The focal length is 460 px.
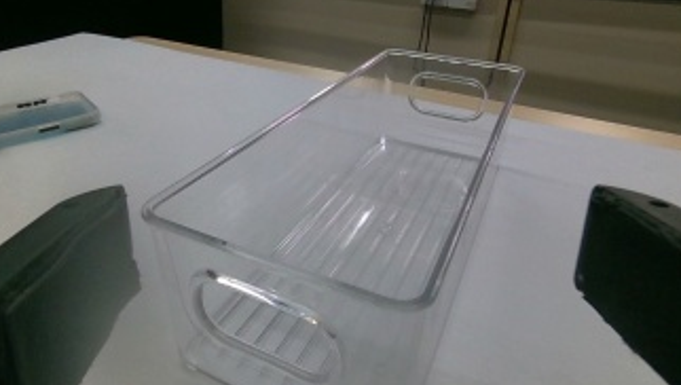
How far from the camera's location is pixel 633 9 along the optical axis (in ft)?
4.20

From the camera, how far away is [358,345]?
0.432 ft

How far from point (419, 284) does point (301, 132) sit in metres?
0.10

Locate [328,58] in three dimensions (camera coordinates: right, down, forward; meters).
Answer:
(-0.046, -0.502, 1.693)

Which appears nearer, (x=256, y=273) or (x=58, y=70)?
(x=256, y=273)

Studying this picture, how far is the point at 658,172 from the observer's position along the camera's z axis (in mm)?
346

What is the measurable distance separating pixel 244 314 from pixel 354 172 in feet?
0.47

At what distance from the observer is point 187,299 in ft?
0.52

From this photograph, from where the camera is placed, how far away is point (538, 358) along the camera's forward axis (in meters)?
0.20

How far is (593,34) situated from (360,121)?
1.32 metres

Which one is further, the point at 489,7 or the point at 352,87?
the point at 489,7

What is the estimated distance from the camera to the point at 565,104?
147.2 centimetres

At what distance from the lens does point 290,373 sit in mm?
165

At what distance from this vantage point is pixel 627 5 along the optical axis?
4.203 feet

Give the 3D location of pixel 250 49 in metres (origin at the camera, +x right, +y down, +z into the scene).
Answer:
(-0.365, -0.578, 1.815)

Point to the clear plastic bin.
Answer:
(341, 225)

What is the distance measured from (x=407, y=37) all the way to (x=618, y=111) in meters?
0.68

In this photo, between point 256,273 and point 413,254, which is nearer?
point 256,273
